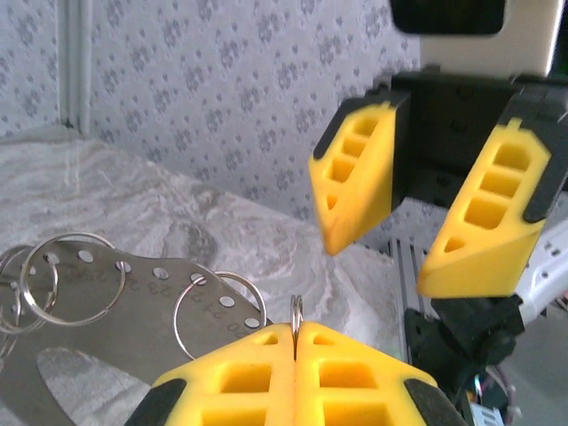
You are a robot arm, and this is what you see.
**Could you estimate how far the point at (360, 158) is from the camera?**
13.8 cm

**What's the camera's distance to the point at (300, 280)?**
51.9 cm

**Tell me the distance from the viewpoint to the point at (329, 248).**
13.3 cm

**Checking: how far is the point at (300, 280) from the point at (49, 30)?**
64.6 cm

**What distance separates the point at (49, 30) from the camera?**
63.6 cm

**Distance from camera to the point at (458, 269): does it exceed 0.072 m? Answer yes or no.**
yes

